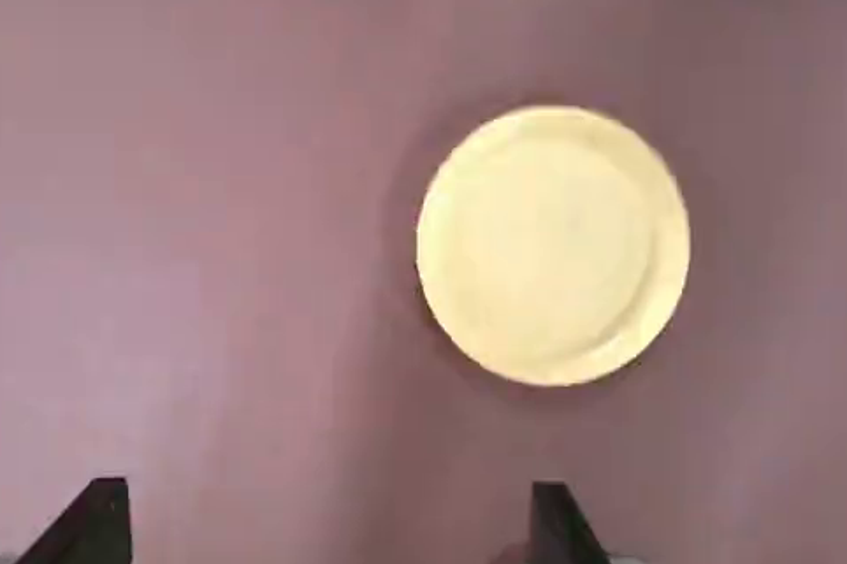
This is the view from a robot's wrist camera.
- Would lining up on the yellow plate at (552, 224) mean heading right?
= yes
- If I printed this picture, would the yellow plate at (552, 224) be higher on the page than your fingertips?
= yes
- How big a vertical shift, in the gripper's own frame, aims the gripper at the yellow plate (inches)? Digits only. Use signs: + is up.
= +1.6
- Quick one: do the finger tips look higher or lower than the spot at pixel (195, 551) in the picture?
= higher
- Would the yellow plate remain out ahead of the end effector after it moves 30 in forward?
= no
